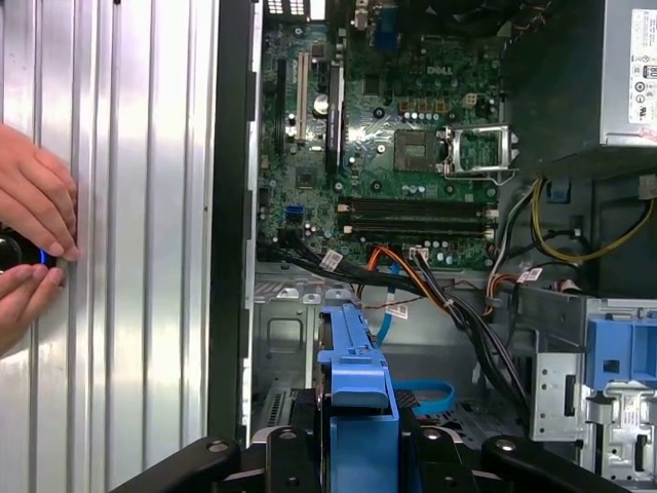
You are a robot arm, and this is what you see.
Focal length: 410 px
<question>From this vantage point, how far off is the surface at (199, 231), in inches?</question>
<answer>~16.9 in</answer>
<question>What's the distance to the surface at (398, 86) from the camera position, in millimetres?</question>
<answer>~413 mm</answer>
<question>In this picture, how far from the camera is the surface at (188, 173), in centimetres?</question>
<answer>~42.9 cm</answer>
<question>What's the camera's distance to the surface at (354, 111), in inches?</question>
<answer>~16.3 in</answer>
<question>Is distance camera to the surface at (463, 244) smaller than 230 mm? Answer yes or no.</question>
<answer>no</answer>
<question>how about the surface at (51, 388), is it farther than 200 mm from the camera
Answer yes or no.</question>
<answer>yes</answer>
